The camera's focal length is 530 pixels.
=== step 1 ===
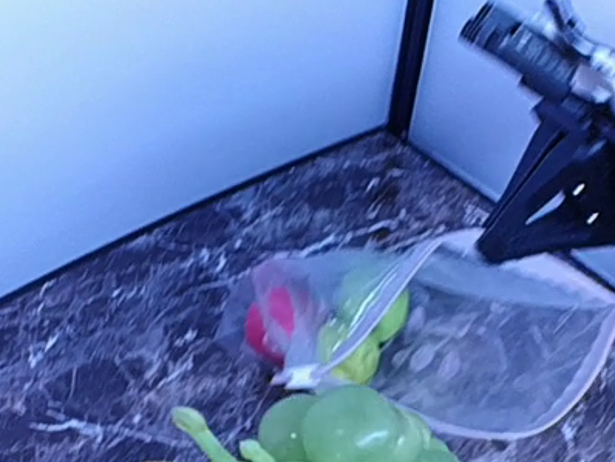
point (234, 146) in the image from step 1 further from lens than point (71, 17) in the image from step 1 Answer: yes
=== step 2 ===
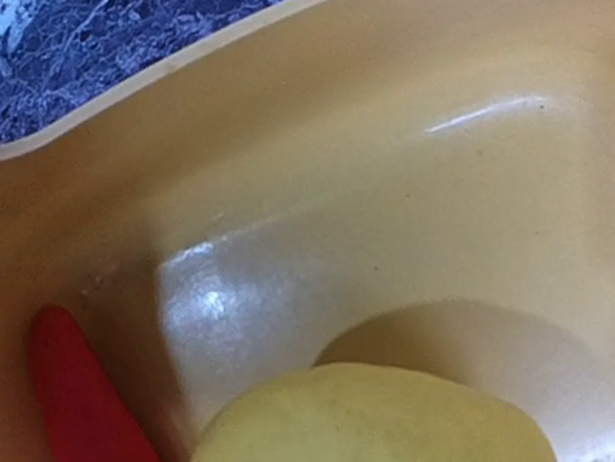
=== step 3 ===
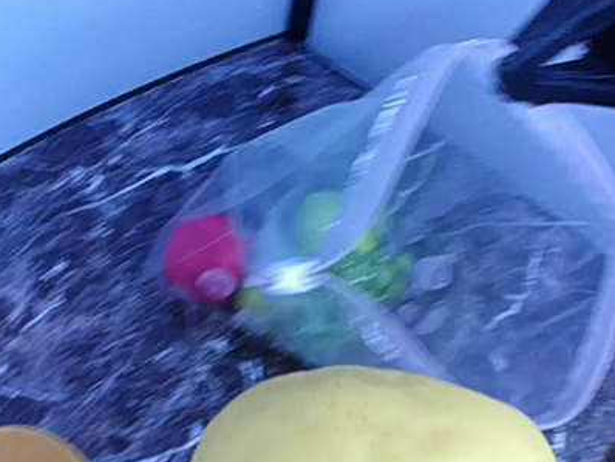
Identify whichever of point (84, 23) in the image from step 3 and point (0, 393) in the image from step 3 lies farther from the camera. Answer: point (84, 23) in the image from step 3
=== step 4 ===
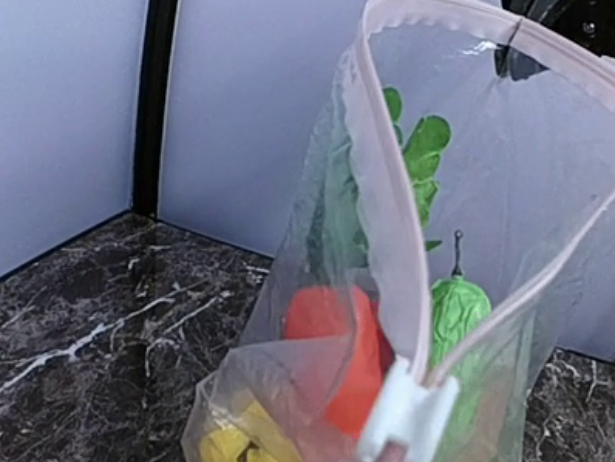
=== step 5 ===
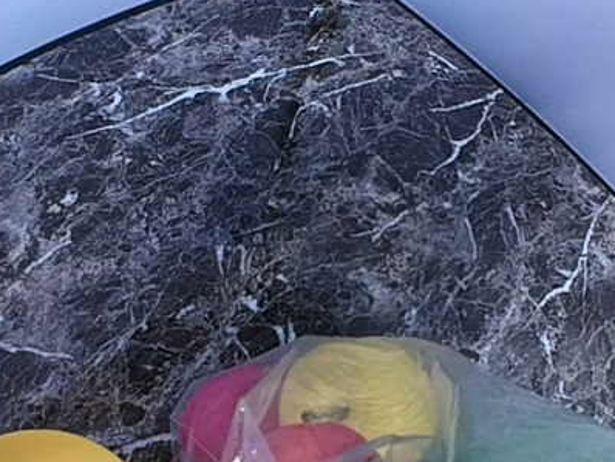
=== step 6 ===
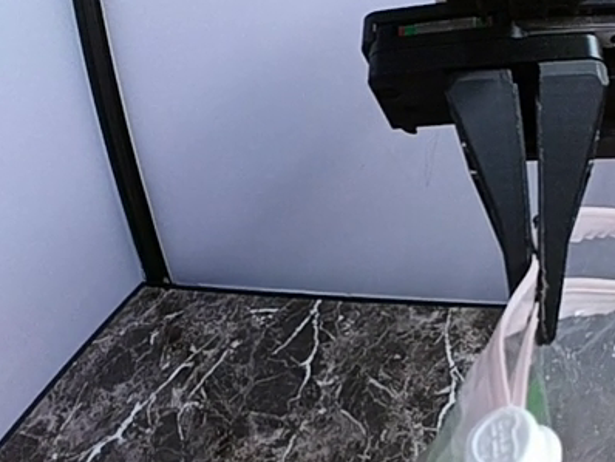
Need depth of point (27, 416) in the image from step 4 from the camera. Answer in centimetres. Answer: 36.1 cm
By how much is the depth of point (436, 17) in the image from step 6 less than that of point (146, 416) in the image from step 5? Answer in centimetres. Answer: 16.6 cm
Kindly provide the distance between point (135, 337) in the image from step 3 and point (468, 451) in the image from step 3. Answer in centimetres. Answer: 38.1 cm
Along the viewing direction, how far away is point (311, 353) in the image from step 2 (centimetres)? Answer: 13.1 cm
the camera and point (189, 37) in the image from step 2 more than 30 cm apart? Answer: no
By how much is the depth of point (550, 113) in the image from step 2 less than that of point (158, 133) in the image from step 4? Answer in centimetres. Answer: 63.0 cm
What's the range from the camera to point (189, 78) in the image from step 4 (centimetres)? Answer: 71.0 cm
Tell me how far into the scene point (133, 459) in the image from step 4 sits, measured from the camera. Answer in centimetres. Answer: 34.8 cm
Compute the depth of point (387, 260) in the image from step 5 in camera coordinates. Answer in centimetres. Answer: 41.5 cm
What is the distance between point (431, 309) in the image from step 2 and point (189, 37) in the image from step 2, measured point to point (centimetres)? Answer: 9.9 cm
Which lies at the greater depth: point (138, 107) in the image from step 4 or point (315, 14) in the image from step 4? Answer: point (138, 107) in the image from step 4
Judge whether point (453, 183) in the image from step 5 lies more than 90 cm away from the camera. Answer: no
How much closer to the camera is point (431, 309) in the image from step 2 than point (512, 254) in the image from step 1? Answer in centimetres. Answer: 14.4 cm
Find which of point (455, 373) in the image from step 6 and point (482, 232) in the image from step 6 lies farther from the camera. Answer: point (482, 232) in the image from step 6
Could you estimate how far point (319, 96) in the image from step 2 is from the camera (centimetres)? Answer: 10.5 cm
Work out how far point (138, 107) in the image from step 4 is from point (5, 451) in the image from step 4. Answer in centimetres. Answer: 51.9 cm
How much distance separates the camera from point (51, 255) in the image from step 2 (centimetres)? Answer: 12.7 cm
